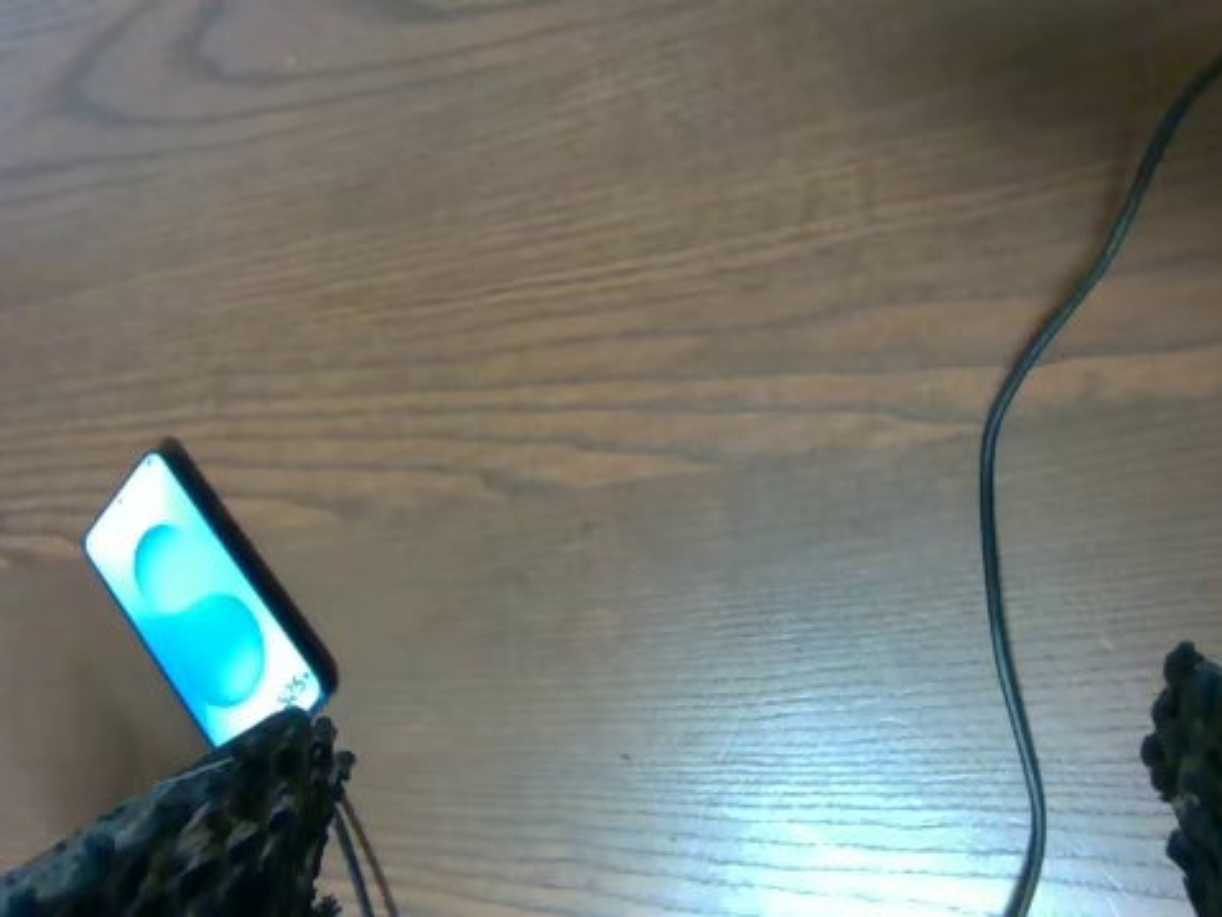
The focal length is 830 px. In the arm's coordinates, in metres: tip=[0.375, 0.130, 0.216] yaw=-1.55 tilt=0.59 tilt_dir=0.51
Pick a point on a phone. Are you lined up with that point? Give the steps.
Phone: pixel (212, 612)
Where the gripper would land: (891, 597)
Offset right in the picture ≈ -0.315 m
Offset up in the picture ≈ -0.018 m
Picture right, in the arm's axes = (cos(yaw), sin(yaw)) = (cos(-1.55), sin(-1.55)) = (0.021, -1.000)
Picture up, in the arm's axes = (-sin(yaw), cos(yaw)) = (1.000, 0.021)
Move = offset right × picture right + offset up × picture up = -0.315 × (0.021, -1.000) + (-0.018) × (1.000, 0.021) = (-0.025, 0.315) m
Target = tip + move = (0.375, 0.130) + (-0.025, 0.315) = (0.350, 0.445) m
Distance to move = √((-0.025)² + 0.315²) = 0.316 m
Lined up (within 0.02 m)? 0.316 ≥ 0.02, so no
